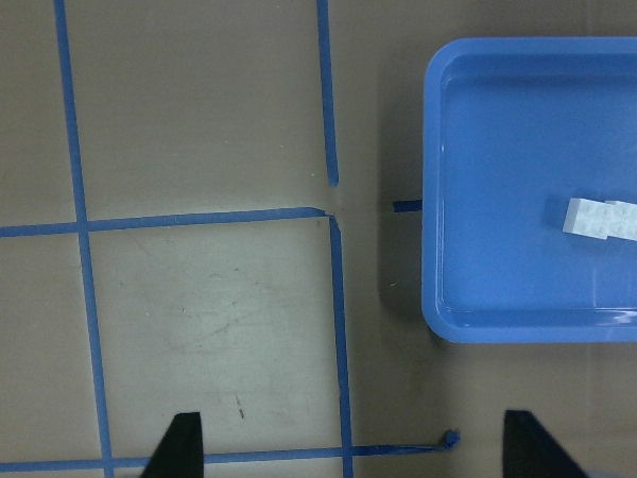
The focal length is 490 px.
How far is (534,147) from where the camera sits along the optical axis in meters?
0.45

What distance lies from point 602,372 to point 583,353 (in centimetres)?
2.7

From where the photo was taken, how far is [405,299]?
0.47 metres

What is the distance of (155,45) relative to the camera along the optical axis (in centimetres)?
45.3

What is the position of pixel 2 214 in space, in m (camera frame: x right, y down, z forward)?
(-0.304, -0.024, 0.472)

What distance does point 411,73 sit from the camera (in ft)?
1.48

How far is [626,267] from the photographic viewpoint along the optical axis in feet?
1.52

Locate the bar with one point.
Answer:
[605, 219]

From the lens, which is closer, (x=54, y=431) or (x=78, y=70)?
(x=78, y=70)

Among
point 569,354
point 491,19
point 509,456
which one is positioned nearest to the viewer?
point 509,456

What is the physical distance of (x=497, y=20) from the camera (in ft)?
1.46

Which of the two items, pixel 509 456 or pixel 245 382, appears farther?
pixel 245 382

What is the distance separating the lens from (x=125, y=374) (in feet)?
1.59

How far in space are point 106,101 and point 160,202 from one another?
106mm

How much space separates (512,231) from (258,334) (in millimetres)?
261

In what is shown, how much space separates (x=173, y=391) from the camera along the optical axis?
0.49 meters

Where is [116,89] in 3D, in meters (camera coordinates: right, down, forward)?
(-0.189, -0.139, 0.458)

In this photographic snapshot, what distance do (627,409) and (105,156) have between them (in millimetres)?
562
